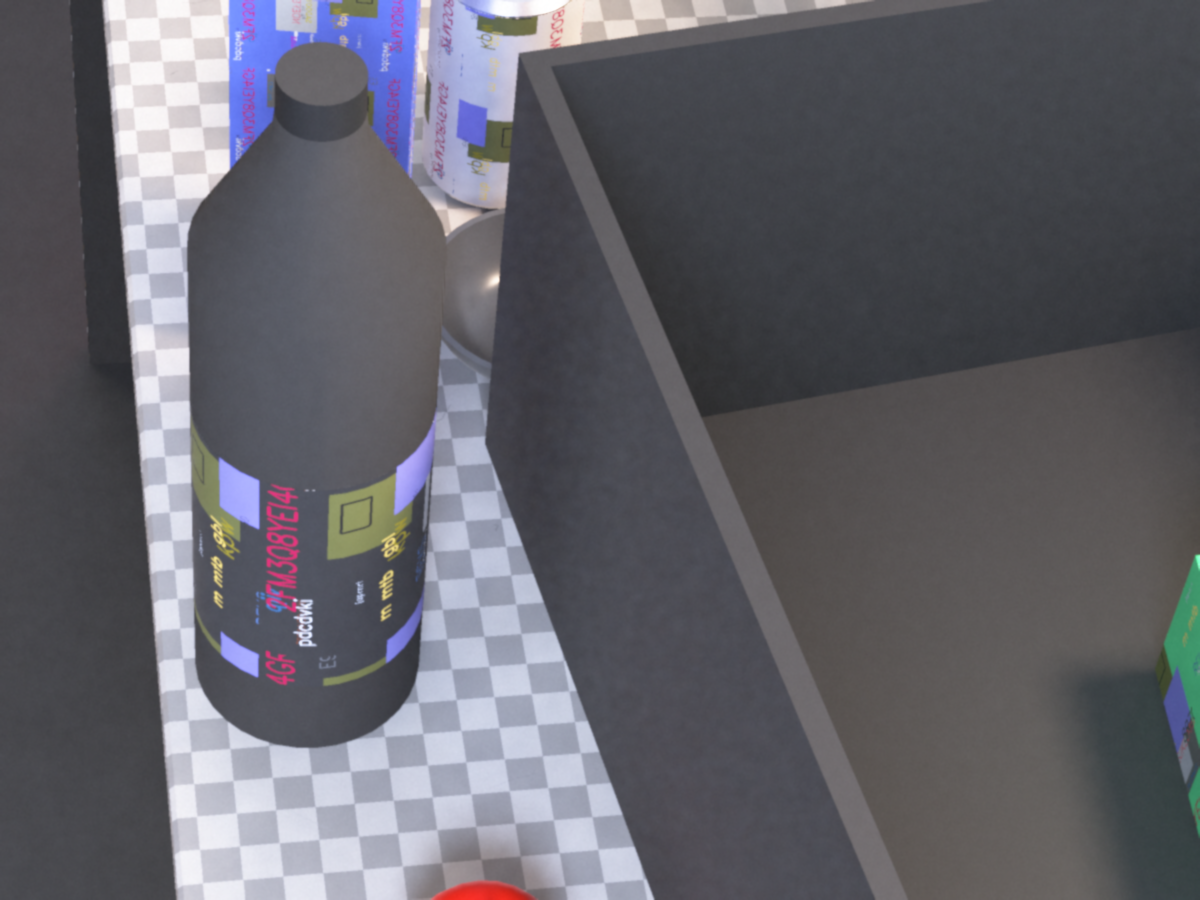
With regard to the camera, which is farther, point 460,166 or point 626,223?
point 460,166

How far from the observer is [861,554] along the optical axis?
1316 mm

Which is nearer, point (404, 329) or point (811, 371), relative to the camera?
point (404, 329)

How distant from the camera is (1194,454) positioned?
4.485 ft

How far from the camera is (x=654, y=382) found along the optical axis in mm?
1079

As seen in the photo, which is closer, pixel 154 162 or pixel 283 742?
pixel 283 742

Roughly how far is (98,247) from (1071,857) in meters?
1.236

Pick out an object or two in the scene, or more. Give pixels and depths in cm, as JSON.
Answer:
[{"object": "bottle", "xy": [312, 415], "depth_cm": 108.6}]

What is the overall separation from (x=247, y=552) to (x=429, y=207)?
0.151 metres

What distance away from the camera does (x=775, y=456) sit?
1.346 metres

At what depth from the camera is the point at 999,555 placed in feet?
4.335

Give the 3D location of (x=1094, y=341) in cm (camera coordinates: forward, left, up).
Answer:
(140.1, -21.6, 4.7)

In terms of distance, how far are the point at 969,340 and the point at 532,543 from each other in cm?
22.0

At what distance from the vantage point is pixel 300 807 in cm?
121.5

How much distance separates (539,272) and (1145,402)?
319 millimetres

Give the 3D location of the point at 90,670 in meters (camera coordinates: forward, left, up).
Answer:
(2.207, 0.351, -0.152)

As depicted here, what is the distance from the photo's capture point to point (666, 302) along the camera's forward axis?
129.3 cm

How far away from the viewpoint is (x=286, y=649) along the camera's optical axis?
118.6 centimetres
